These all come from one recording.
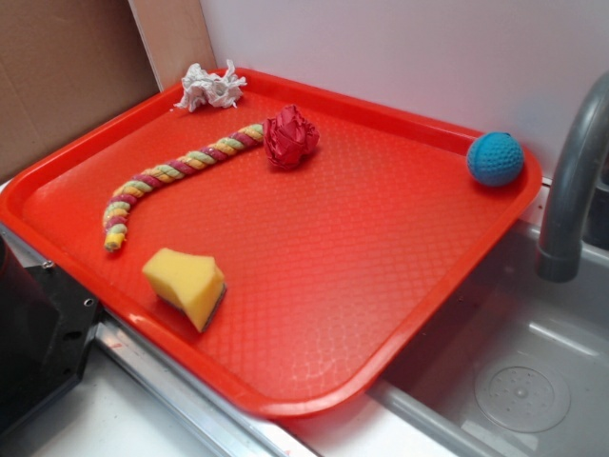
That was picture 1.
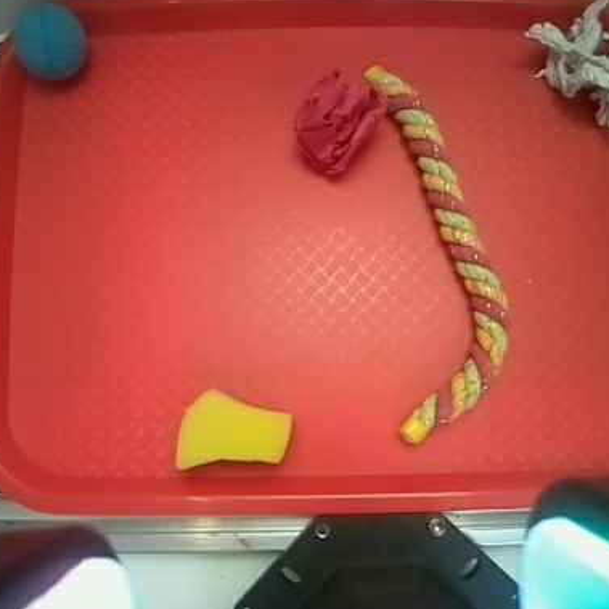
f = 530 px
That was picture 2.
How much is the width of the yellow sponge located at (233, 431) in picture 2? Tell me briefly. Close to 34 mm.
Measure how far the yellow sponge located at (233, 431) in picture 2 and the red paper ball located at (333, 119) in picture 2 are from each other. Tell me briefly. Roughly 177 mm.
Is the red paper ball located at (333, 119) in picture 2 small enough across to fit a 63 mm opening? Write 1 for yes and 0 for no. 1
